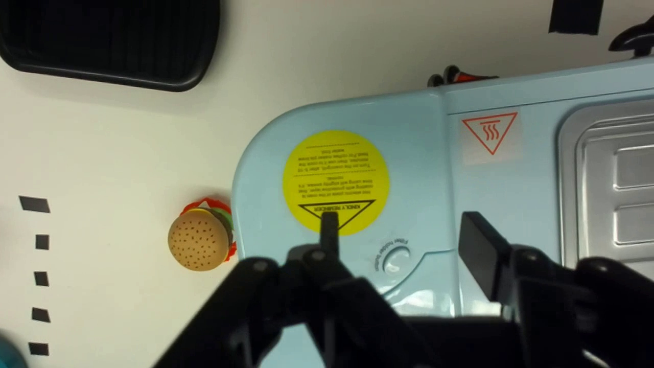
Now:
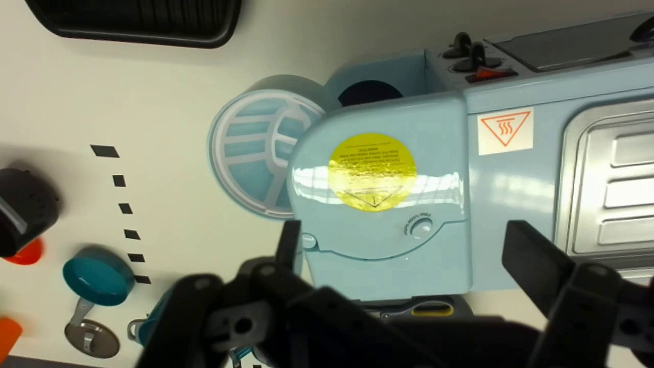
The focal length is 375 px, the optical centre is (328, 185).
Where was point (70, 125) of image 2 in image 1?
[1, 173]
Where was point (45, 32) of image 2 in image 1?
[3, 67]
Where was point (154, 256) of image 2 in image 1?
[61, 346]
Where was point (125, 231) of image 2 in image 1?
[34, 310]
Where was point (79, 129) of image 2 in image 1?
[10, 177]
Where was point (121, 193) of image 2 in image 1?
[41, 258]
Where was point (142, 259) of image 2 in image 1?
[45, 352]
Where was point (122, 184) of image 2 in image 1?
[45, 246]
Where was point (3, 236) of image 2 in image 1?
out of view
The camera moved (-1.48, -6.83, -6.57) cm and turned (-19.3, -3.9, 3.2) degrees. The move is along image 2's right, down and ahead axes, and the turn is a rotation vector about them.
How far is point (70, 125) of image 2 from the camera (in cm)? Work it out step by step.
Match in image 1: (1, 173)
Lens distortion: small
With the camera's turn undone = (1, 173) rotated by (19.3, 3.9, -3.2) degrees = (22, 63)
Parallax in y = 63 − 125 = -62 px
Pixels from centre = 63 − 185 = -122 px
Depth = (focal length × move down − pixels from centre × move ahead) ÷ parallax = (375 × (-6.83) − (-122) × (-6.57)) ÷ (-62) = (-2561.25 − 801.54) ÷ (-62) = -3362.79 ÷ (-62) = 54.2 cm
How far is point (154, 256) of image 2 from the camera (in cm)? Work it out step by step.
Match in image 1: (61, 346)
Lens distortion: small
With the camera's turn undone = (61, 346) rotated by (19.3, 3.9, -3.2) degrees = (122, 219)
Parallax in y = 219 − 256 = -37 px
Pixels from centre = 219 − 185 = 34 px
Depth = (focal length × move down − pixels from centre × move ahead) ÷ parallax = (375 × (-6.83) − 34 × (-6.57)) ÷ (-37) = (-2561.25 − (-223.38)) ÷ (-37) = -2337.87 ÷ (-37) = 63.2 cm
